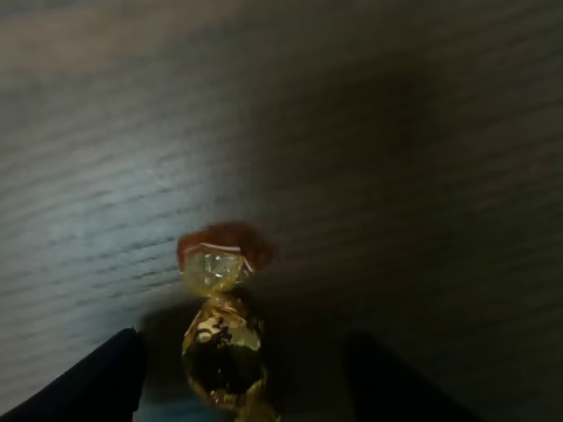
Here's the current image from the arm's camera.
Question: Give me the range from the camera to the tabletop located at (17, 176). A rough figure will do.
Answer: Around 9 cm.

Question: Estimate the distance from the camera to point (275, 225). A rough figure will do.
Answer: Roughly 10 cm.

Question: dist the tabletop located at (17, 176) to point (275, 225)? A rough figure will do.
Answer: About 7 cm, straight-line.

Question: What's the depth to point (414, 133)? A rough figure will do.
Answer: Roughly 10 cm from the viewpoint.

Question: Distance between point (242, 378) and point (414, 133) please
A rough figure will do.
Answer: It comes to 7 cm.

Question: Give me the range from the camera to point (472, 278). A rough figure will do.
Answer: Approximately 10 cm.

